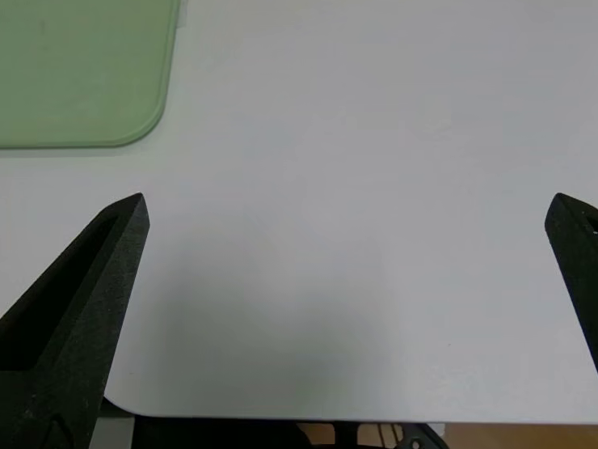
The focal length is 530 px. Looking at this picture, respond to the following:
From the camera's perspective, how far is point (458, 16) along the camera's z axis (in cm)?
38.6

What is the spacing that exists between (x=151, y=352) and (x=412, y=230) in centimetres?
17.1

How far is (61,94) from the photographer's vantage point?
1.224 ft

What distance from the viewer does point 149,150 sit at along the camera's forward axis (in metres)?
0.35

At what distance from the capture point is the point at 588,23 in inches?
14.90

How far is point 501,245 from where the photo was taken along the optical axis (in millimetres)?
316

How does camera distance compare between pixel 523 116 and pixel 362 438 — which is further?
pixel 523 116

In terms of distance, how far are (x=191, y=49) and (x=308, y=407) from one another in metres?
0.26

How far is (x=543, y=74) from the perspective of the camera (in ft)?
1.19

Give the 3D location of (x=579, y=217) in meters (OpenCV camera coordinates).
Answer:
(0.058, -0.001, 0.107)

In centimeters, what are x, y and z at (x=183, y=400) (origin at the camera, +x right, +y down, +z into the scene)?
(-6.4, 9.8, 29.0)

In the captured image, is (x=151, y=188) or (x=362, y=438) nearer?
(x=362, y=438)

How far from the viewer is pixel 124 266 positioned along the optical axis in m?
0.11

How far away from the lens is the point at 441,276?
31.0 cm

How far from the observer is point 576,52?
369 mm

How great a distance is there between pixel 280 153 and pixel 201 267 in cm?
9.2

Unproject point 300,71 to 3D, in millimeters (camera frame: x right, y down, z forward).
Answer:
(1, -108, 374)

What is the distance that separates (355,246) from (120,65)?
0.22 meters

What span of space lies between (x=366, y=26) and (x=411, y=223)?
159 mm

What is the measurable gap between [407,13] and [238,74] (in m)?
0.13

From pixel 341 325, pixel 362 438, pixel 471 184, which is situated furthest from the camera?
pixel 471 184

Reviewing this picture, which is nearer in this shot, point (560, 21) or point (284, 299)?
point (284, 299)

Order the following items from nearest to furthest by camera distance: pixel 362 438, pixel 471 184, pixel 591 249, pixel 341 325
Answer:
pixel 591 249, pixel 362 438, pixel 341 325, pixel 471 184
